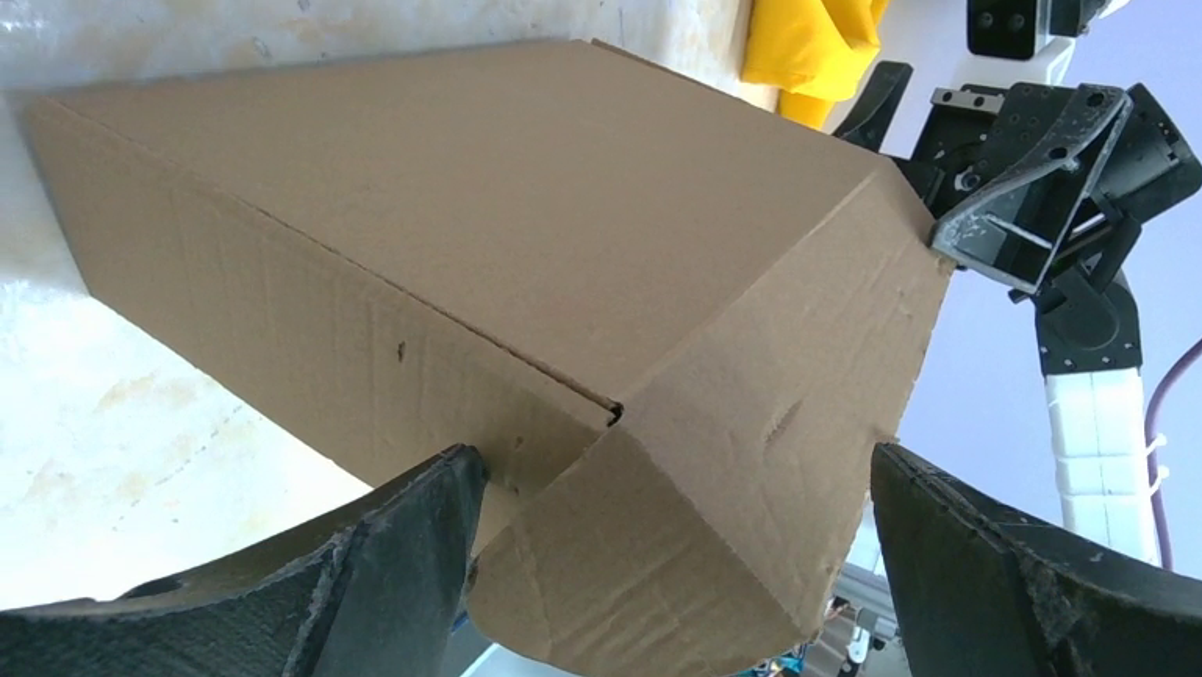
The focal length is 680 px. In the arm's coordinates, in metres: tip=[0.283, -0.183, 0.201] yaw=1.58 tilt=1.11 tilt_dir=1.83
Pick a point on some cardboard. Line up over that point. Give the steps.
Cardboard: at (504, 249)
Going straight down, the gripper lands at: (673, 458)
Gap right in the image ≈ 0.014 m (as if seen from straight overhead; perspective puts the point's pixel left of the landing spot)
Gap up in the image ≈ 0.033 m
Image right, in the arm's axes = (cos(yaw), sin(yaw)) = (cos(1.58), sin(1.58)) = (-0.009, 1.000)
Image up, in the arm's axes = (-sin(yaw), cos(yaw)) = (-1.000, -0.009)
Move = gap right * image right + gap up * image up = 0.014 * (-0.009, 1.000) + 0.033 * (-1.000, -0.009) = (-0.033, 0.014) m
Target = tip + move = (0.283, -0.183) + (-0.033, 0.014) = (0.250, -0.169) m
Distance to move = sqrt((-0.033)^2 + 0.014^2) = 0.036 m
Already lined up (within 0.02 m)? 0.036 >= 0.02, so no
